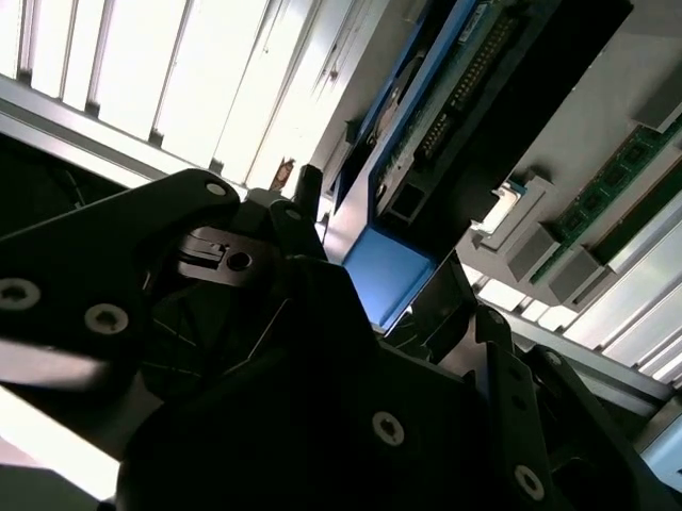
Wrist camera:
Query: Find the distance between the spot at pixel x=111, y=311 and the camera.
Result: 2.5in or so.
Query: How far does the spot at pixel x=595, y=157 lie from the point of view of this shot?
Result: Somewhere near 9.6in.
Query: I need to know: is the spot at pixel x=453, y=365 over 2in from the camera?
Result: yes
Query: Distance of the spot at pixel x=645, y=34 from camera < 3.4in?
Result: no
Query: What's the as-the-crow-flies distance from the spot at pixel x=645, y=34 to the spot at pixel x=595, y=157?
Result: I'd say 2.5in.
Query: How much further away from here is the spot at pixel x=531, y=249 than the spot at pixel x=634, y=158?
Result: The spot at pixel x=531, y=249 sits 1.4in further back.
